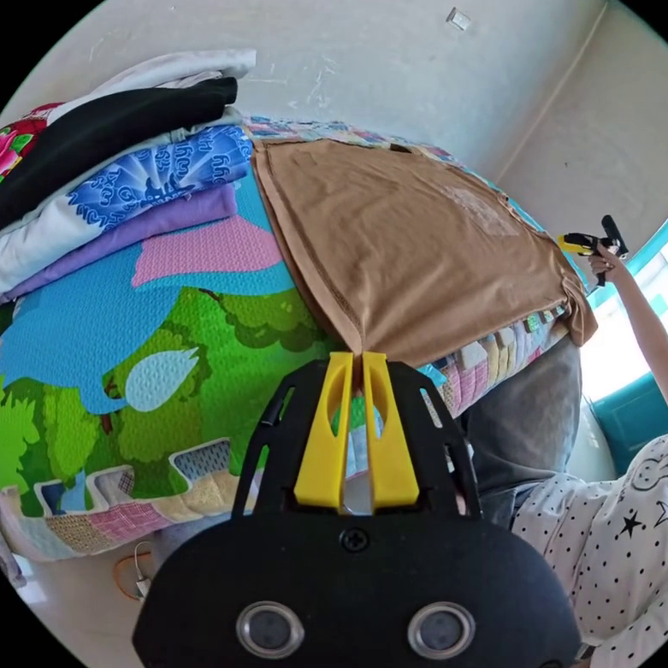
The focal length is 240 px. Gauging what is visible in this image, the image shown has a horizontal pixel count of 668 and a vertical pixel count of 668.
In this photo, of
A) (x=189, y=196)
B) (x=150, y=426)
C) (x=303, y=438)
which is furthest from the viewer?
(x=189, y=196)

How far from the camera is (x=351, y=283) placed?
0.249 m

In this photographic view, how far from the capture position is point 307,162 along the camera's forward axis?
0.434 m

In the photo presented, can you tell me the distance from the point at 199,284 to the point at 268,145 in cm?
46.3

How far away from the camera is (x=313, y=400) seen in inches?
3.56

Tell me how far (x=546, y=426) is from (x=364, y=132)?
1137 millimetres

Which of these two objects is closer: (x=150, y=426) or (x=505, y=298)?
(x=150, y=426)

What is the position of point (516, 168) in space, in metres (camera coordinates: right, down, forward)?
(1.238, -1.213, 1.152)

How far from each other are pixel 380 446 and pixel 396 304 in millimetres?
195

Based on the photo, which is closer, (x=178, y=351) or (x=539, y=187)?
(x=178, y=351)

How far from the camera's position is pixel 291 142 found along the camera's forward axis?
49.7cm

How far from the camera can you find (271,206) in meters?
0.307

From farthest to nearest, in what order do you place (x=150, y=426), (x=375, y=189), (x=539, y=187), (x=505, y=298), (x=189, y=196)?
1. (x=539, y=187)
2. (x=375, y=189)
3. (x=505, y=298)
4. (x=189, y=196)
5. (x=150, y=426)

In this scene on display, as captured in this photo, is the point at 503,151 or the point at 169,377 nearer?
the point at 169,377

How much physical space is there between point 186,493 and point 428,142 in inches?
58.29

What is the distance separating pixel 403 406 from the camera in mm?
84

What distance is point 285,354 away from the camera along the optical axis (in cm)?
19.4

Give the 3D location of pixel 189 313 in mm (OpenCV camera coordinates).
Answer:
(-128, -19, 193)

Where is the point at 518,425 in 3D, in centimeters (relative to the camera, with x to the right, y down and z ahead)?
(38.5, 18.9, 38.5)

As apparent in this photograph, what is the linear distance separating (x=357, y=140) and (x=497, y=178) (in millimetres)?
1390

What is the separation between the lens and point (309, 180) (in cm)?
38.3

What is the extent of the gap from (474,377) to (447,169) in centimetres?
72.2

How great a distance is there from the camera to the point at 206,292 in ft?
0.686
